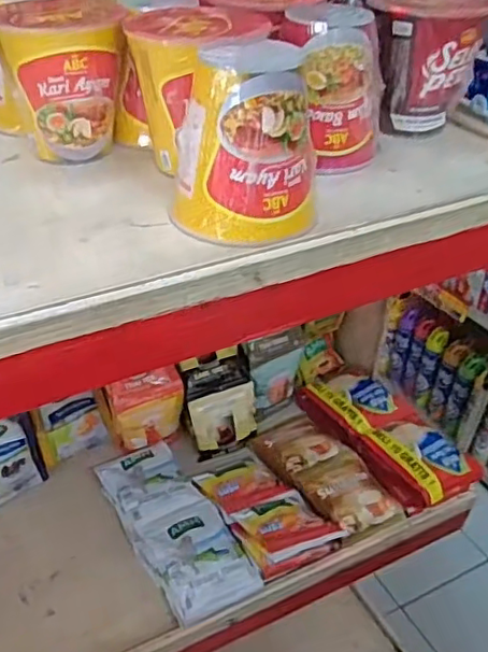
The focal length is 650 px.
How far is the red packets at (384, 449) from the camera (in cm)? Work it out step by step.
Edge pixels: (327, 378), (454, 497)
True span ≈ 21.5 cm
Span in the image = √((454 − 327)² + (497 − 378)²) = 174 px
Depth = focal length × true span ÷ span in the image = 650 × 21.5 ÷ 174 = 80.3 cm
